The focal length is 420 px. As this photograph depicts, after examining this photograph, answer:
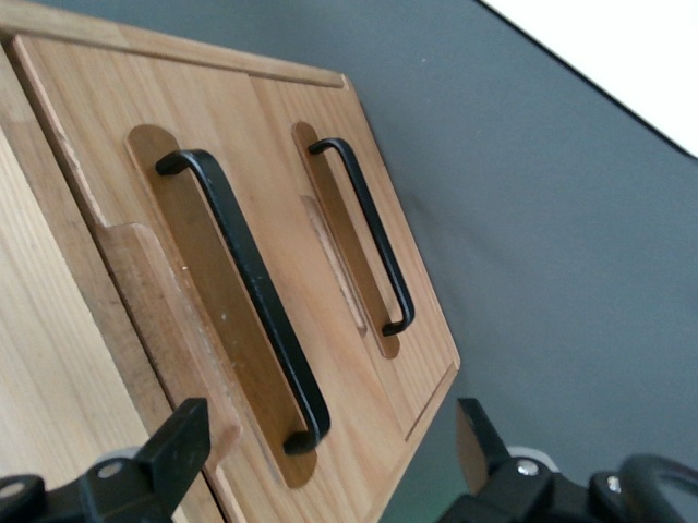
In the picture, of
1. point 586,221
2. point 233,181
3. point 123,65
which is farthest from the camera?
point 586,221

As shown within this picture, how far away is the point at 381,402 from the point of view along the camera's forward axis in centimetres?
32.4

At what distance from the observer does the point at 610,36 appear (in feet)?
1.080

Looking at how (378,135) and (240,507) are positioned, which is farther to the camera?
(378,135)

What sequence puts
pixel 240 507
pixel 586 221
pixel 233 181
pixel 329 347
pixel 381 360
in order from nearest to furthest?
pixel 240 507
pixel 233 181
pixel 329 347
pixel 381 360
pixel 586 221

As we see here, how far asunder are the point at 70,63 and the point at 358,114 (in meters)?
0.282

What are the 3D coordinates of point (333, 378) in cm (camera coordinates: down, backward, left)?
(7.9, -28.5, 1.4)

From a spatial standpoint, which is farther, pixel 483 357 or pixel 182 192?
pixel 483 357

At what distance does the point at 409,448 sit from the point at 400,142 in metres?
0.295

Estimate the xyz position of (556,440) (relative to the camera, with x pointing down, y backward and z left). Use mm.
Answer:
(196, -457, -222)

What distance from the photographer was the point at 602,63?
0.336 meters

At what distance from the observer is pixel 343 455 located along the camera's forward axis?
10.63 inches

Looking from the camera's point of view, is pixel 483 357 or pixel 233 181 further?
pixel 483 357

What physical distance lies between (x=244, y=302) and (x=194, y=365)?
43 millimetres

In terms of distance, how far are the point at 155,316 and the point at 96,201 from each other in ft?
0.195

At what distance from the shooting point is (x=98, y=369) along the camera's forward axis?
0.611ft

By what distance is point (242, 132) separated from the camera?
0.934ft

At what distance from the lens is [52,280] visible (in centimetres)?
18.2

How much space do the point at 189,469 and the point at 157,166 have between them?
150 millimetres

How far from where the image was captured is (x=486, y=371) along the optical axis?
0.472 metres

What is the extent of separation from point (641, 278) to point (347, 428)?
0.293 metres

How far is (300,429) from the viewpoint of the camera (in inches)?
9.34

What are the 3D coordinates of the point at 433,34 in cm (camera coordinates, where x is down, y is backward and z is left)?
(-21.5, -39.3, -7.5)
